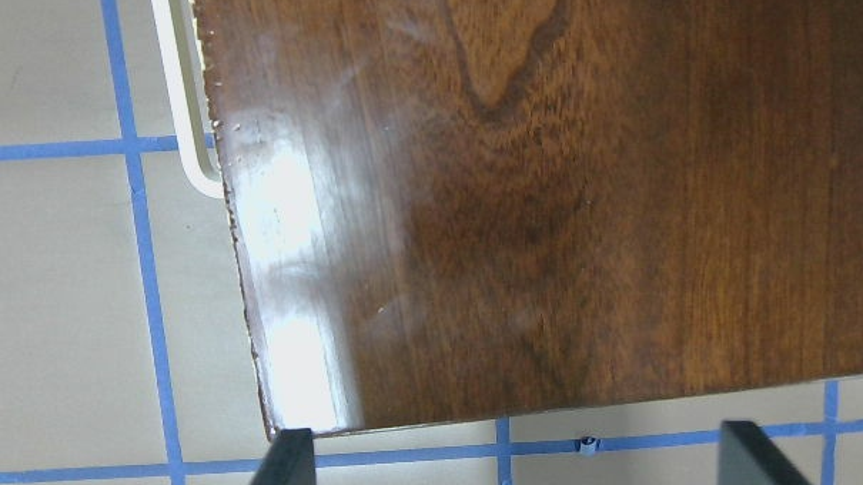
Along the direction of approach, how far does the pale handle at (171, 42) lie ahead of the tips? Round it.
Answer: about 14 centimetres
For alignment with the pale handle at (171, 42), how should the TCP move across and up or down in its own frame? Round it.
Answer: left 14 centimetres and up 11 centimetres
